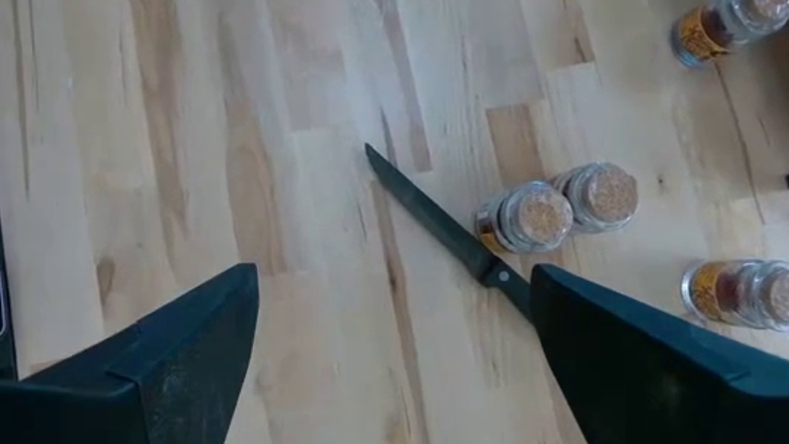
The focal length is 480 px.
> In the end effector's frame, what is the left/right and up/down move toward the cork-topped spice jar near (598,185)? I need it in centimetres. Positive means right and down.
[12.3, 2.7]
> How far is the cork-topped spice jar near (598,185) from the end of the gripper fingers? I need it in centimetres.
19.4
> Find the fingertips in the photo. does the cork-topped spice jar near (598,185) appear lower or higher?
higher
